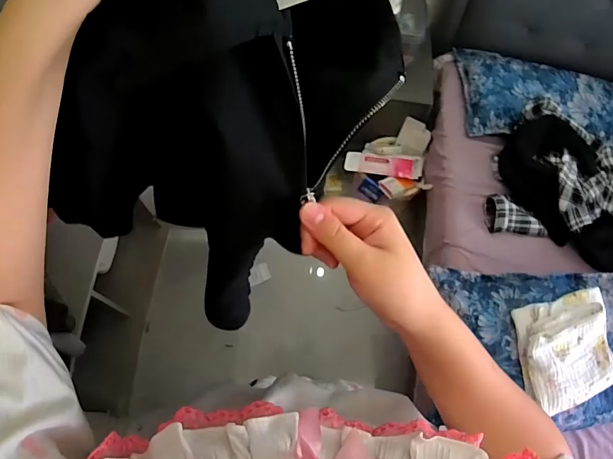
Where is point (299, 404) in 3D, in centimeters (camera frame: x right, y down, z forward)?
(-0.6, 14.9, 35.0)

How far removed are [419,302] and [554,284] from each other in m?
0.843

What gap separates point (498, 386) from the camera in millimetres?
312

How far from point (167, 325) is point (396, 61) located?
1.412 m

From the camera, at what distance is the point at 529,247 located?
3.529 feet

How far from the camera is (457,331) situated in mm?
317

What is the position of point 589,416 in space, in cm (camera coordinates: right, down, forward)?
(67.3, 45.9, 81.0)

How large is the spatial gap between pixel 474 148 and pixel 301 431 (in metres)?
1.100

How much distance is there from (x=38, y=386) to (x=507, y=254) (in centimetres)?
109.9

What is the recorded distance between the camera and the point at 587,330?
804 millimetres

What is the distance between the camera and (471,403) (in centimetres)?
31.4

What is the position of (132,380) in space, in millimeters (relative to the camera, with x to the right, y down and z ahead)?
(-580, 508, 1310)

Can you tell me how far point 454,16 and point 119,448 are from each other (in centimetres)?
138.4

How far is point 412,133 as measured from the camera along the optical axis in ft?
4.463

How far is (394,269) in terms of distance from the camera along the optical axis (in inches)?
11.51

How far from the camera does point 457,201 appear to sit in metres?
1.131

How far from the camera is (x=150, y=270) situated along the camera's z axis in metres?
1.475
